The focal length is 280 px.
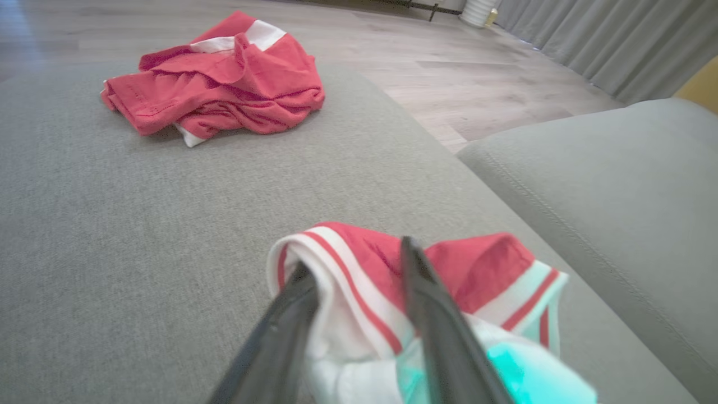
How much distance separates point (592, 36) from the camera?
2.555m

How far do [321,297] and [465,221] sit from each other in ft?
0.711

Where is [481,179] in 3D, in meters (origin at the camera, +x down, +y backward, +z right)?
(-0.076, -0.458, 0.203)

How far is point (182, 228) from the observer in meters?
0.188

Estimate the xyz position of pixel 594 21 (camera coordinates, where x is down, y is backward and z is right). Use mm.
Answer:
(-1963, -2508, 2258)

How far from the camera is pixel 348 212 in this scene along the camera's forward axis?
229mm

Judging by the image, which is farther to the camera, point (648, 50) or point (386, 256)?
point (648, 50)

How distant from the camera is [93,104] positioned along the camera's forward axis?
253 mm

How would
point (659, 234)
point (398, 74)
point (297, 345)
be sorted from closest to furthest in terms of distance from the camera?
point (297, 345)
point (659, 234)
point (398, 74)

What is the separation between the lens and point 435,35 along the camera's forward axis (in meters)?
2.133

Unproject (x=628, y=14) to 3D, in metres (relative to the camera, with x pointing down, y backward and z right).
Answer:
(-1.886, -2.293, 2.412)

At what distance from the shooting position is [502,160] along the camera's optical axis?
454 mm

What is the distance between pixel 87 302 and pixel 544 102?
2.303m

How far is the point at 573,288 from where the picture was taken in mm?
258

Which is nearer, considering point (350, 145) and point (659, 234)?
point (350, 145)

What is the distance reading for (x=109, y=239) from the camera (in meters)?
0.174

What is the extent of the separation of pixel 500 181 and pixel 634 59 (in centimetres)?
329.5

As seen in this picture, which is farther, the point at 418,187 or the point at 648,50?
the point at 648,50

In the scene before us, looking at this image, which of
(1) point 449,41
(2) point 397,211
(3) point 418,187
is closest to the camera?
(2) point 397,211

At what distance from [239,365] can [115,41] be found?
148.2 centimetres

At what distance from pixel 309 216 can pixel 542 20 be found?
12.936 feet

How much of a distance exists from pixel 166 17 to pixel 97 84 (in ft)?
4.491

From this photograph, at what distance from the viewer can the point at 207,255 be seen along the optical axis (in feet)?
0.588
